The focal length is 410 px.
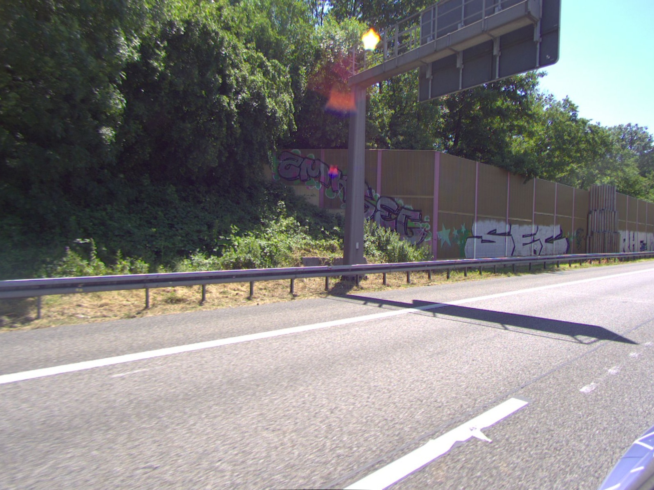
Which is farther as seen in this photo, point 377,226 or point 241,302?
point 377,226

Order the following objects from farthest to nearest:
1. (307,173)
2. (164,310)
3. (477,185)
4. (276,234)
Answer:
(477,185) → (307,173) → (276,234) → (164,310)

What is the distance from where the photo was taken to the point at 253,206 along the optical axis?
55.4 feet

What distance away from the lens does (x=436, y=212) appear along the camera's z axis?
2109 centimetres

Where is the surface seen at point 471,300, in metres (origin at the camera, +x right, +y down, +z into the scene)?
(3.55, 1.32, 10.05)

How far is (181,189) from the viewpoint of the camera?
15973 mm

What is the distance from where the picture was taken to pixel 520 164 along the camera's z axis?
2582 cm

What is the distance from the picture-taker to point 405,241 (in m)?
17.8

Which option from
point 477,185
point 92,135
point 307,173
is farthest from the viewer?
point 477,185

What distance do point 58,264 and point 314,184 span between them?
1344cm

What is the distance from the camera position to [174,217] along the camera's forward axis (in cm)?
1361

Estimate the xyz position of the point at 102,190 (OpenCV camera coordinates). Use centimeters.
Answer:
(-710, -167, 1272)

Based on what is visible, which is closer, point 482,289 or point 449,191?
point 482,289

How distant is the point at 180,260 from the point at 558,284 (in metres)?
12.5

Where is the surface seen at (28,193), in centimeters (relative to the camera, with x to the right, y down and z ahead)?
(-819, -135, 1102)

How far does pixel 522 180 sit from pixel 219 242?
73.7ft

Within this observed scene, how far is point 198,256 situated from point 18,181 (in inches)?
249

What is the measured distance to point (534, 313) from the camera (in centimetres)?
834

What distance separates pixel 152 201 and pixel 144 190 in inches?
18.8

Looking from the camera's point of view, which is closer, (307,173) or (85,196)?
(85,196)

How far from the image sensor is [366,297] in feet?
34.6

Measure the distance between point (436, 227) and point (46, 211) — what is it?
16751 mm

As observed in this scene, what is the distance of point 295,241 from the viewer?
15212 millimetres
